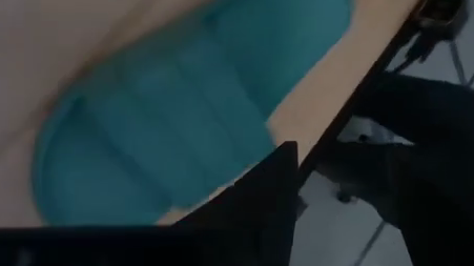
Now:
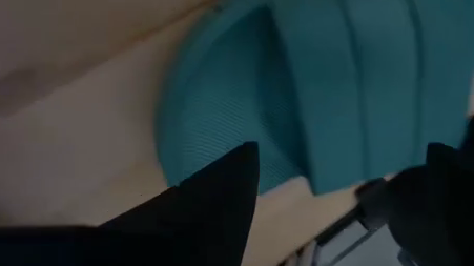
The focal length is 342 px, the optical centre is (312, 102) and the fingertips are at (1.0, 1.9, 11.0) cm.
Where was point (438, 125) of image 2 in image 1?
[247, 137]
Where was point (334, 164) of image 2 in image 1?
[183, 186]
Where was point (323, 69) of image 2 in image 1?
[135, 127]
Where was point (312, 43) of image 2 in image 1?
[118, 113]
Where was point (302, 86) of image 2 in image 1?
[124, 144]
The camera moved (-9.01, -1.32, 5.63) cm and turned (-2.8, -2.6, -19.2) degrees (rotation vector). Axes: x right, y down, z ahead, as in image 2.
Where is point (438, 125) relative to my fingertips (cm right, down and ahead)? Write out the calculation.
Match in image 1: (247, 137)
Lens distortion: small
Without the rotation = (247, 137) rotated by (2.8, 2.6, 19.2) degrees = (258, 100)
Parallax in x = 258 − 438 = -180 px
Pixels from centre = 258 − 312 = -54 px
Depth = (focal length × move right − pixels from centre × move ahead) / parallax = (342 × (-9.01) − (-54) × 5.63) / (-180) = (-3081.42 − (-304.02)) / (-180) = -2777.4 / (-180) = 15.4 cm
Right of the camera = (x − centre x) × depth / focal length = (438 − 312) × 15.4 / 342 = 5.7 cm
Down from the camera = (y − centre y) × depth / focal length = (125 − 102) × 15.4 / 342 = 1.0 cm
Offset = (right, down, depth) − fingertips = (5.7, 1.0, 15.4) − (1.0, 1.9, 11.0) = (4.7, -0.9, 4.4) cm
Is that point where the fingertips would close? no
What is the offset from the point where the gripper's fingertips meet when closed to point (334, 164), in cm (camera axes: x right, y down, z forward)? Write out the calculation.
Match in image 1: (183, 186)
Lens distortion: small
Without the rotation = (183, 186) rotated by (2.8, 2.6, 19.2) degrees = (184, 124)
Parallax in x = 184 − 334 = -150 px
Pixels from centre = 184 − 312 = -128 px
Depth = (focal length × move right − pixels from centre × move ahead) / parallax = (342 × (-9.01) − (-128) × 5.63) / (-150) = (-3081.42 − (-720.64)) / (-150) = -2360.78 / (-150) = 15.7 cm
Right of the camera = (x − centre x) × depth / focal length = (334 − 312) × 15.7 / 342 = 1.0 cm
Down from the camera = (y − centre y) × depth / focal length = (164 − 102) × 15.7 / 342 = 2.8 cm
Offset = (right, down, depth) − fingertips = (1.0, 2.8, 15.7) − (1.0, 1.9, 11.0) = (0.0, 0.9, 4.7) cm
Is that point where the fingertips would close? no
